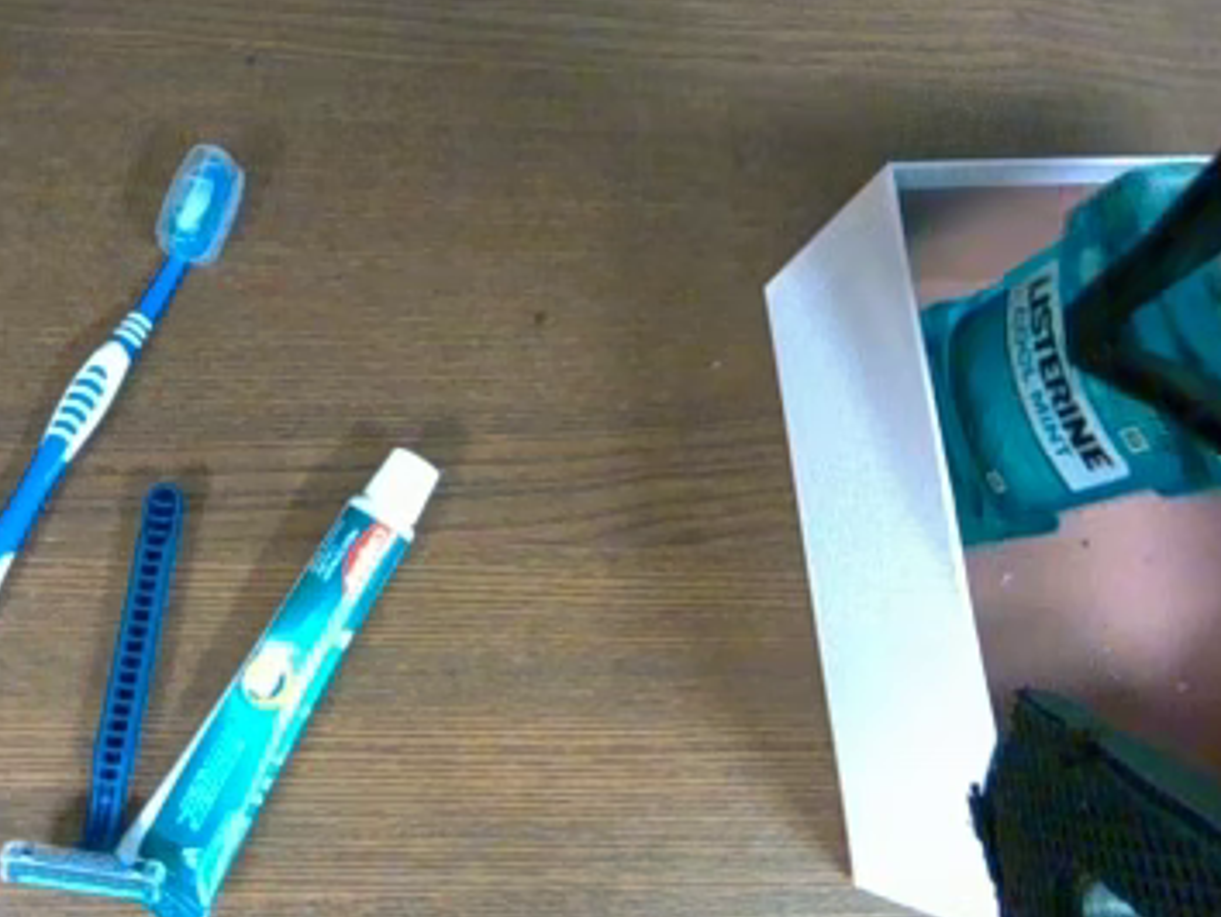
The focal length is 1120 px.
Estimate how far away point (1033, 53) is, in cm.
42.2
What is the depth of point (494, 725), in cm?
33.3
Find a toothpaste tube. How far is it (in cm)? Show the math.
Location: (194, 822)
Endpoints: (150, 905), (396, 450)
Apparent size = sqrt((396 - 150)**2 + (905 - 450)**2) = 517 px
True size ~ 14.1 cm
Depth = focal length * true size / apparent size = 1120 * 14.1 / 517 = 30.5 cm
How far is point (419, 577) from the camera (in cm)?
34.4
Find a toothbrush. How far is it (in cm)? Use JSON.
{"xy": [212, 180], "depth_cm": 35.3}
